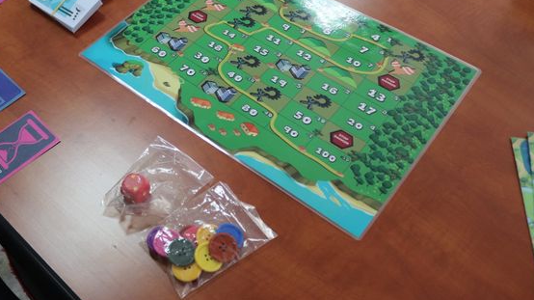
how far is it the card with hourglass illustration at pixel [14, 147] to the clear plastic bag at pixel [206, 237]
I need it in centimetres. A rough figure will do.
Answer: ~24 cm
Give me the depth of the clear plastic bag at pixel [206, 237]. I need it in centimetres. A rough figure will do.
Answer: ~78 cm
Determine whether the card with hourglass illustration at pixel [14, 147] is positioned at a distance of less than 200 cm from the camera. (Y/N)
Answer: Y
